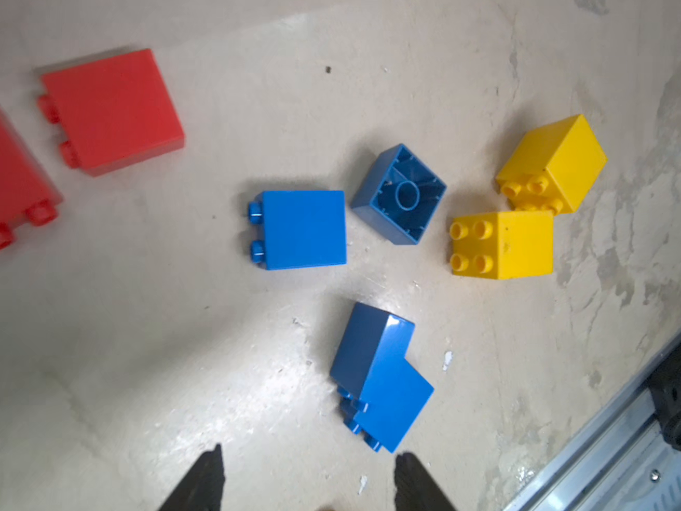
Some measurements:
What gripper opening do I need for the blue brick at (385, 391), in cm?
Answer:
5.3
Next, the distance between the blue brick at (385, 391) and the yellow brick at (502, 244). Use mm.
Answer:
90
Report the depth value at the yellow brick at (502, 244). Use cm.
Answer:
17.3
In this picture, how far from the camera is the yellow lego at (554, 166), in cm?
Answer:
18.2
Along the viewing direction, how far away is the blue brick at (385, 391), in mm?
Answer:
156
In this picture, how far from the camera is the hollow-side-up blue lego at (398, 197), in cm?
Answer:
17.1
